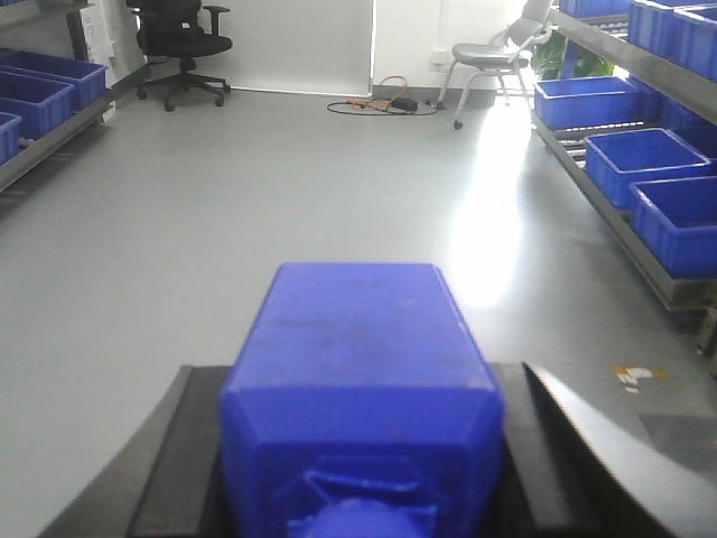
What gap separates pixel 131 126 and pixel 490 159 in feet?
6.801

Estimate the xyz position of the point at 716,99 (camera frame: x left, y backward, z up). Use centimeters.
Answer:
(-97.4, -151.8, 41.2)

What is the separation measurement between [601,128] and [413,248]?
140.4 centimetres

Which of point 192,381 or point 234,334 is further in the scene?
point 234,334

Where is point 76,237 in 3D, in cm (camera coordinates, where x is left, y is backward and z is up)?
(106.5, -211.5, 5.1)

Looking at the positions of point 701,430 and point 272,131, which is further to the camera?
point 272,131

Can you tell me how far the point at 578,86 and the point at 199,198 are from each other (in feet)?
6.807

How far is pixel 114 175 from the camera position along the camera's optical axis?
103.67 inches

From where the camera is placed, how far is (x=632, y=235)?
1.890m

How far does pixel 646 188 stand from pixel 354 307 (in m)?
2.027

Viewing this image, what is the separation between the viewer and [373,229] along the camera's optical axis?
2.284 meters

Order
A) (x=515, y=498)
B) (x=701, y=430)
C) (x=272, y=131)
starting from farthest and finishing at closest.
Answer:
(x=272, y=131) > (x=701, y=430) > (x=515, y=498)

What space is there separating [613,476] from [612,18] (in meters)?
2.920

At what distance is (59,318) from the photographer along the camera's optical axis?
1.688 metres

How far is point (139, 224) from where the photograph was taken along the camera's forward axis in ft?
7.319

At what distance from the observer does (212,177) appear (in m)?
2.669

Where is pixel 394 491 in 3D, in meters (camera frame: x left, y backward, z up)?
(-0.005, -0.073, -0.032)

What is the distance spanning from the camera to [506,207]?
98.81 inches

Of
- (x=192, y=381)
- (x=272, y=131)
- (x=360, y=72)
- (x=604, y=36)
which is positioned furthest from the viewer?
(x=360, y=72)

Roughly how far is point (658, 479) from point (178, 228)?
7.478ft

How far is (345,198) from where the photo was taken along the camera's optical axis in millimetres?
2525

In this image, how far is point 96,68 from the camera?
113.59 inches

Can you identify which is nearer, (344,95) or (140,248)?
(140,248)
